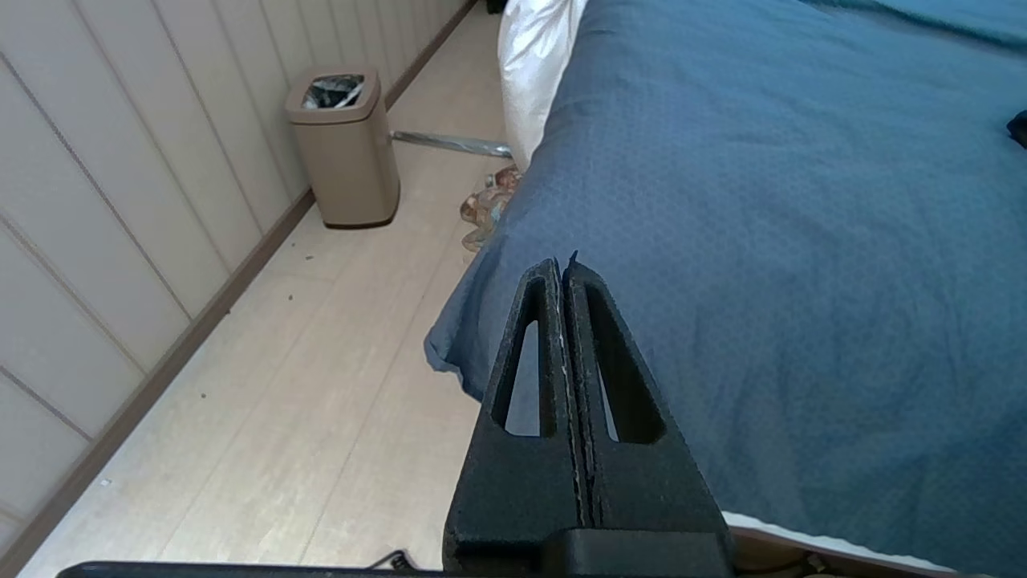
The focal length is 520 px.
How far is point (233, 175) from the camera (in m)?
0.871
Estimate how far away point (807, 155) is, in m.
0.333
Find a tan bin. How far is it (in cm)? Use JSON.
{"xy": [343, 139], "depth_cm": 91.8}
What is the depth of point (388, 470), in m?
0.701
